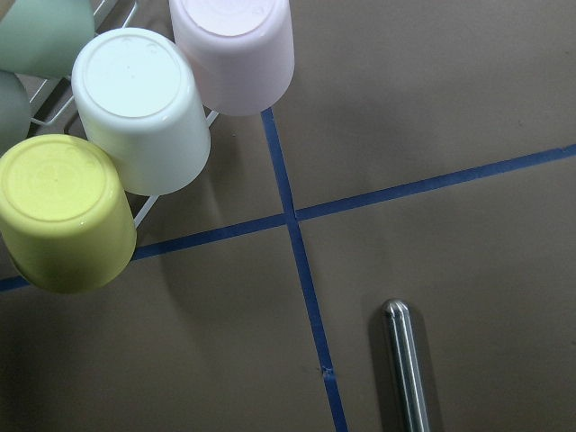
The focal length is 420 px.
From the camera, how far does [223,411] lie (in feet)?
1.148

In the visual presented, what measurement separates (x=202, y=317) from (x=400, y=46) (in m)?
0.281

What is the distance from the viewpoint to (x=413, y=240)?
1.145ft

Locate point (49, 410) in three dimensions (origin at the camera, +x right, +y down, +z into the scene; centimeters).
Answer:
(-20.2, 16.3, 35.1)

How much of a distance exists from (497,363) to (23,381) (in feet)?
1.305

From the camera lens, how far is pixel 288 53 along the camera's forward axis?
241 millimetres

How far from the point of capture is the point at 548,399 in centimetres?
34.7

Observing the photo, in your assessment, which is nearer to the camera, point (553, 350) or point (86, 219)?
point (86, 219)

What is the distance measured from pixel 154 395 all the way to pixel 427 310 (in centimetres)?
23.9

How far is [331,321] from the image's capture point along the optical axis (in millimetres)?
349

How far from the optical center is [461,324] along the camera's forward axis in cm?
34.8

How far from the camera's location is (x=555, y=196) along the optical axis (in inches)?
13.70

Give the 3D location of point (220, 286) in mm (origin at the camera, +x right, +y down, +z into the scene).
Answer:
(-57, 57, 350)

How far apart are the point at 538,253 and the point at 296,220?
203 mm

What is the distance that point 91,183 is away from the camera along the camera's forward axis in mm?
208

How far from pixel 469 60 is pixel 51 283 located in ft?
1.148

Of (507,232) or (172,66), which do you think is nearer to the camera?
(172,66)

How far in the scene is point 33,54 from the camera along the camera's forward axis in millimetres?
252

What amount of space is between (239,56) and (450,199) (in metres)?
0.220

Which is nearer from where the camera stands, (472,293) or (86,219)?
(86,219)

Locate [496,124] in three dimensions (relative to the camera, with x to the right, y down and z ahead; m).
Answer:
(0.173, -0.078, 0.349)
